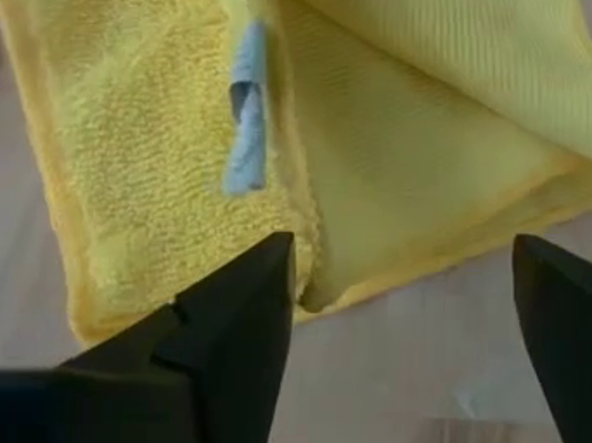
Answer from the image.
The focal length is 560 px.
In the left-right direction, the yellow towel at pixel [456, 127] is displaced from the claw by 2.0cm to the right.
